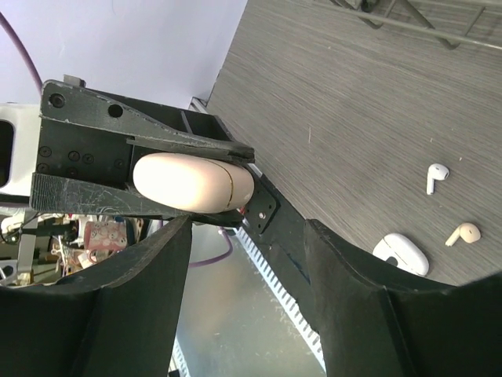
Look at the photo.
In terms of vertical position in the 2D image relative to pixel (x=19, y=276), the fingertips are further up.
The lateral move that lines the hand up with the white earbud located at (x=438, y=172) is 7.2 inches to the right.
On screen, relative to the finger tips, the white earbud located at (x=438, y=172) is higher.
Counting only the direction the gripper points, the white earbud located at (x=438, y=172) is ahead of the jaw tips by 4.8 inches.
